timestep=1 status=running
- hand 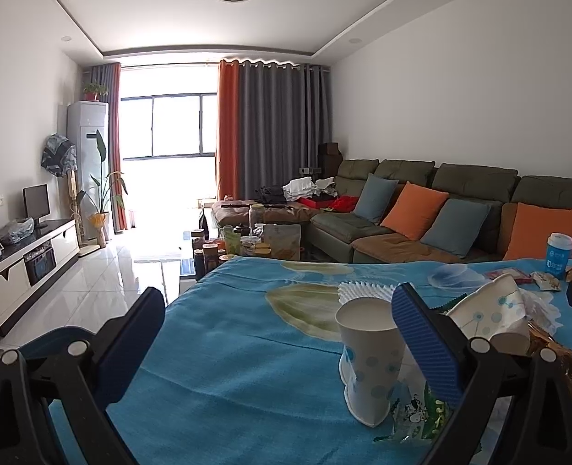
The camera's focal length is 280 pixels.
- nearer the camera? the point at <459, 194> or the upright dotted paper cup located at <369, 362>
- Of the point at <459, 194> and the upright dotted paper cup located at <369, 362>, nearest the camera position is the upright dotted paper cup located at <369, 362>.
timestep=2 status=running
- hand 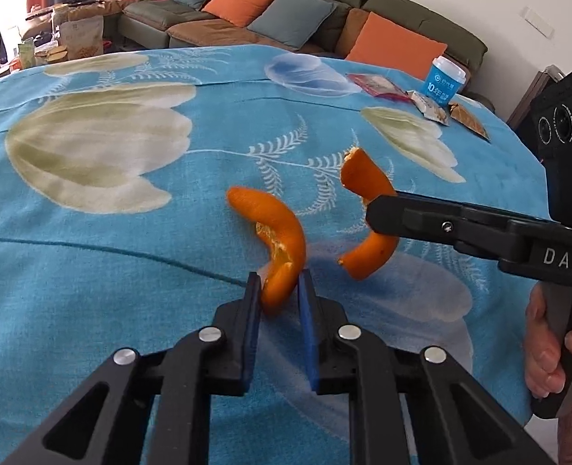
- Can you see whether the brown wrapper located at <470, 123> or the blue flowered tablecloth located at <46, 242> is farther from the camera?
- Between the blue flowered tablecloth located at <46, 242> and the brown wrapper located at <470, 123>, the one that lies farther from the camera is the brown wrapper.
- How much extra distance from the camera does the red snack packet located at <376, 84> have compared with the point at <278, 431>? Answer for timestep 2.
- Relative to the camera, the red snack packet located at <376, 84> is deeper than the point at <278, 431> by 23 cm.
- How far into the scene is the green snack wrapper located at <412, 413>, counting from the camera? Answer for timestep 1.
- The camera sees the green snack wrapper located at <412, 413> at a depth of 16 cm.
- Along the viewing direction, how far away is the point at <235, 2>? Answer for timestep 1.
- In camera coordinates, the point at <235, 2> has a depth of 189 cm.
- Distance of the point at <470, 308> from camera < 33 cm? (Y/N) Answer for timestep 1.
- Y
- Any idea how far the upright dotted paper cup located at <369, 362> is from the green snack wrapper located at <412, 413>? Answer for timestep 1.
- In the real scene, the upright dotted paper cup located at <369, 362> and the green snack wrapper located at <412, 413> are separated by 6 cm, point to point.
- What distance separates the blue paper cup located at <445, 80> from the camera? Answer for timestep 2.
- The distance from the camera to the blue paper cup located at <445, 80> is 32 cm.
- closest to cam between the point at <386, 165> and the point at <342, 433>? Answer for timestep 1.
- In the depth comparison of the point at <386, 165> and the point at <342, 433>, the closer one is the point at <342, 433>.
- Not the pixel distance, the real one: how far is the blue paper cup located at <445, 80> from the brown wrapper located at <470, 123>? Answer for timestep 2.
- Between the blue paper cup located at <445, 80> and the brown wrapper located at <470, 123>, the distance is 8 cm.
